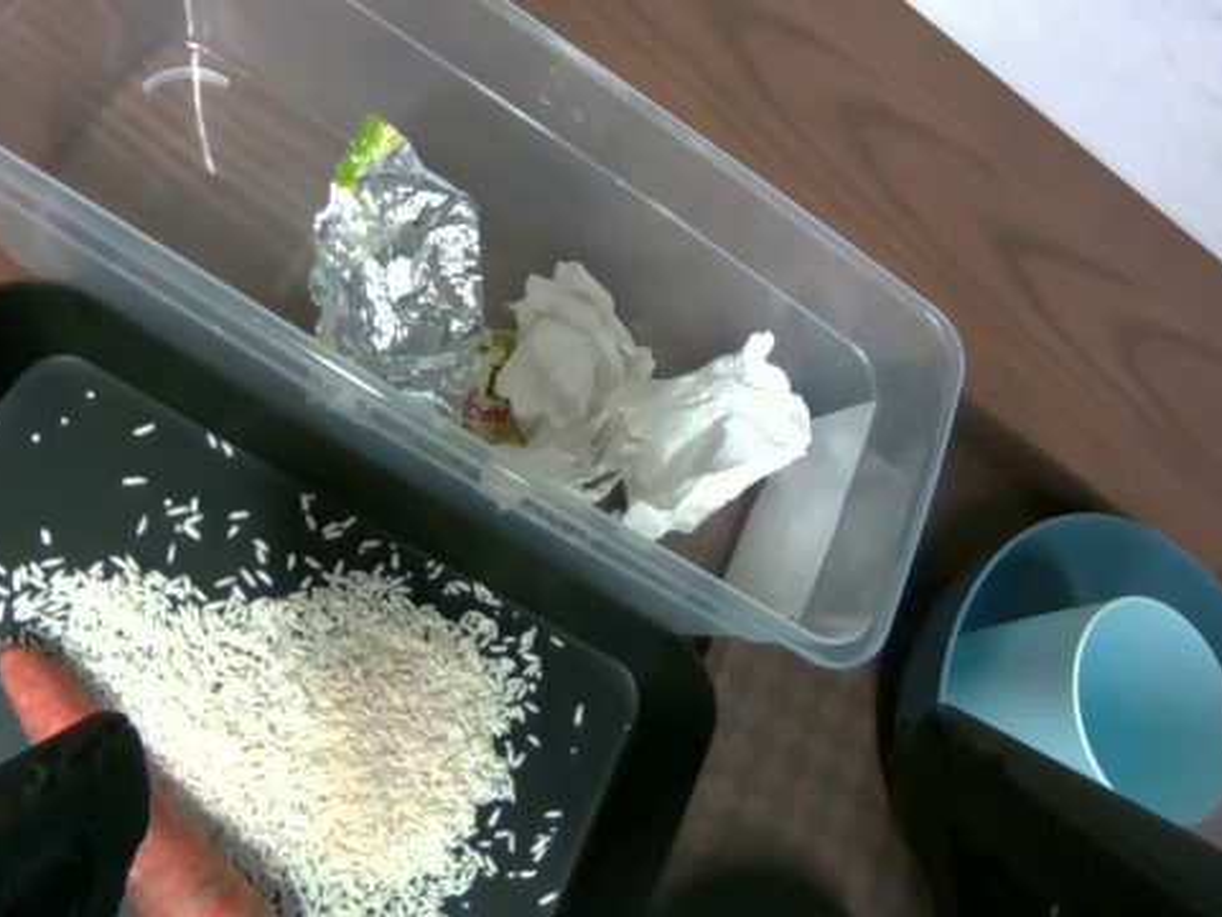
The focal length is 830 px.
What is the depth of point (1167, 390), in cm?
46.0
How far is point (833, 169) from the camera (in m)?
0.417
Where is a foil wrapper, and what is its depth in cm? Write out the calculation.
Location: (398, 220)
Edge pixels: (314, 263), (479, 263)
Apparent size = 479 - 314 = 165 px
Real size ≈ 5.8 cm
Depth = focal length * real size / apparent size = 830 * 5.8 / 165 = 29.2 cm
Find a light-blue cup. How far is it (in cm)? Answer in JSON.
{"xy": [1073, 709], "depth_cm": 27.2}
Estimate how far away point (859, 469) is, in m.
0.293
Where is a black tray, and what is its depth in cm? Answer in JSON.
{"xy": [36, 357], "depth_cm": 26.9}
